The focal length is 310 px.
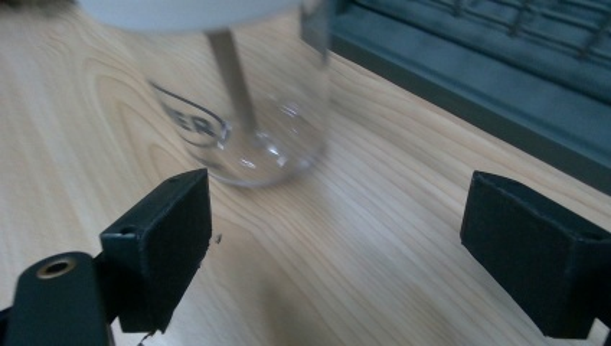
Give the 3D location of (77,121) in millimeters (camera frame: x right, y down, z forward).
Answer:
(-139, -31, 190)

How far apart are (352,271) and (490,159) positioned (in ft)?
0.298

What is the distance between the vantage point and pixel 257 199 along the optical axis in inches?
5.82

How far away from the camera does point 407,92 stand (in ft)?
0.612

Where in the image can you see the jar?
(238,108)

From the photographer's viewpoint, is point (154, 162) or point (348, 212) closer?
point (348, 212)

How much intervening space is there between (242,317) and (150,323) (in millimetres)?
59

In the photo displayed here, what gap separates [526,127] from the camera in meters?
0.148

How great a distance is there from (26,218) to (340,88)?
178 mm

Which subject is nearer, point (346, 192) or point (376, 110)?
point (346, 192)

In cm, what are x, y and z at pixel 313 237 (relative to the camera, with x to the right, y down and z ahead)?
(0.4, 2.8, 13.6)

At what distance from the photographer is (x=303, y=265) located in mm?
128

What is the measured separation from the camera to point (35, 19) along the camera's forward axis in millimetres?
276

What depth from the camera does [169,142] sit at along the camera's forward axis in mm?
174

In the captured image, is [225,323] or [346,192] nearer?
[225,323]

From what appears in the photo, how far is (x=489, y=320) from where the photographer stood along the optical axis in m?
0.112

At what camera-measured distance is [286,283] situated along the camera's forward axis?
0.408 feet

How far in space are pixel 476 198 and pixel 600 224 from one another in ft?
0.293
